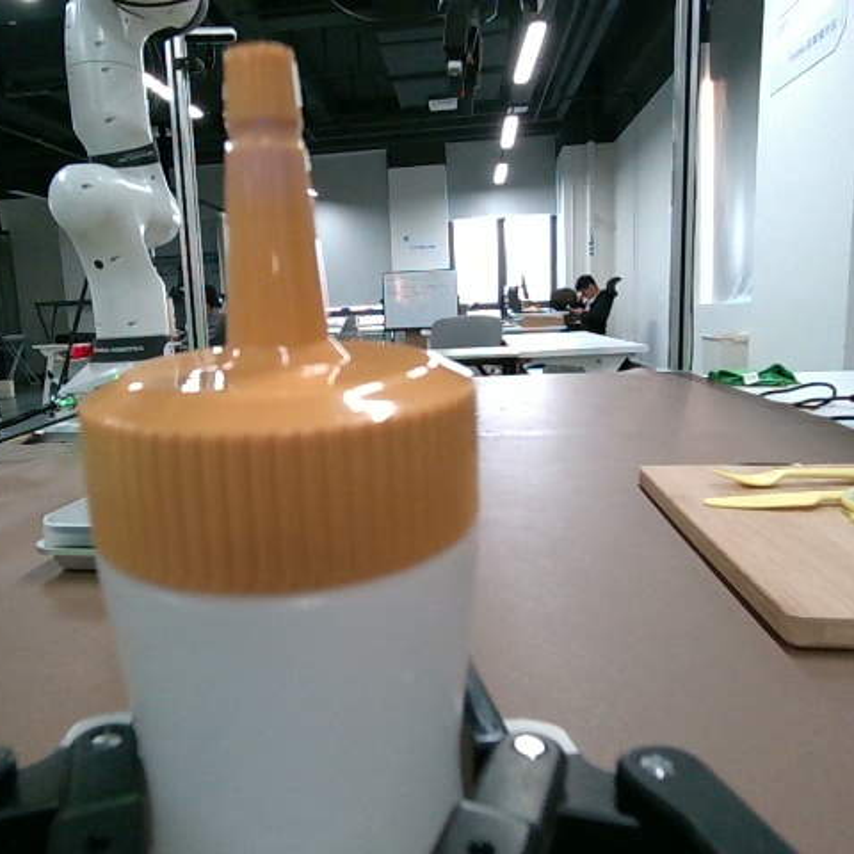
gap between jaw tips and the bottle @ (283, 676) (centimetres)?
roughly 8.1 centimetres
